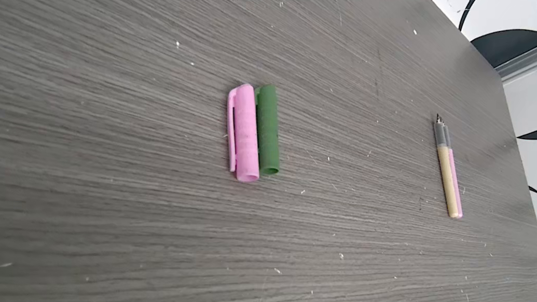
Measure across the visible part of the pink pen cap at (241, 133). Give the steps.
Actual span ≈ 5.8 cm
Endpoints: (239, 86), (245, 182)
Apparent span = √((245 - 239)² + (182 - 86)²) = 96 px
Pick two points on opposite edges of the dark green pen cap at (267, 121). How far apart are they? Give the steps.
Actual span ≈ 5.8 cm
Endpoints: (266, 85), (269, 174)
Apparent span = √((269 - 266)² + (174 - 85)²) = 89 px
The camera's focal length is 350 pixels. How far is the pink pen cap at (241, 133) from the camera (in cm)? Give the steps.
Depth = focal length × actual span / apparent span = 350 × 5.8 / 96 = 21.1 cm
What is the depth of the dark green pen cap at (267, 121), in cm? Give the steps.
Depth = focal length × actual span / apparent span = 350 × 5.8 / 89 = 22.8 cm
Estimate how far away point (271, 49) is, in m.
0.263
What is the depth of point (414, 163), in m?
0.380
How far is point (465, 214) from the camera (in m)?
0.439
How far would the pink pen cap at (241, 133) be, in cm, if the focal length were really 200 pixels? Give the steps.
Depth = focal length × actual span / apparent span = 200 × 5.8 / 96 = 12.1 cm
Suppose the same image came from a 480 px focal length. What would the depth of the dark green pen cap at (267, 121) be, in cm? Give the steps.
Depth = focal length × actual span / apparent span = 480 × 5.8 / 89 = 31.3 cm
